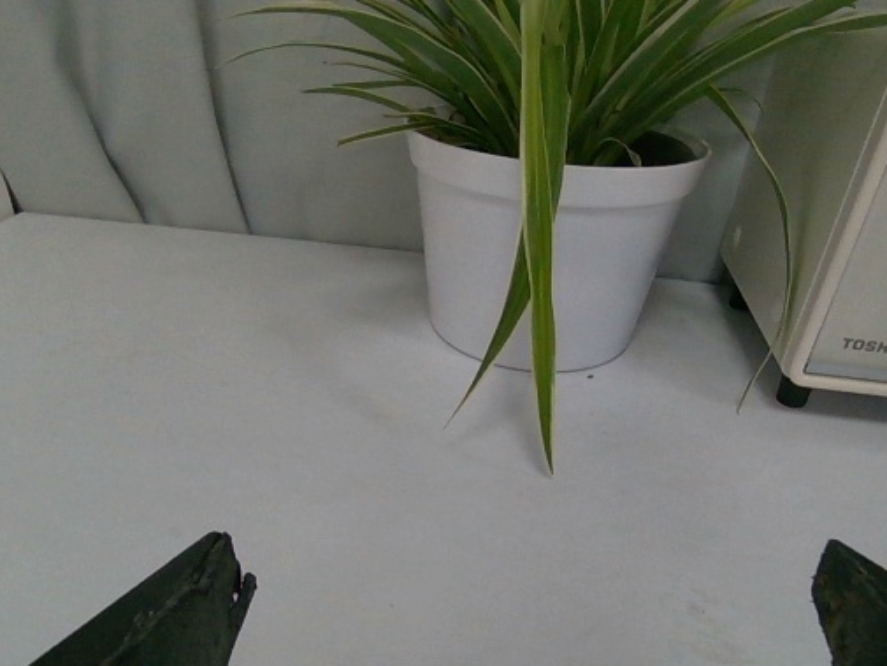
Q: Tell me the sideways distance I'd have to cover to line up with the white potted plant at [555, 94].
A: Right: 3.5 centimetres
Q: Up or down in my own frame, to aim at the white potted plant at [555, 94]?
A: Up
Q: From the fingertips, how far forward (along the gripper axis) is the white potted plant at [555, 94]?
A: Approx. 25.7 centimetres
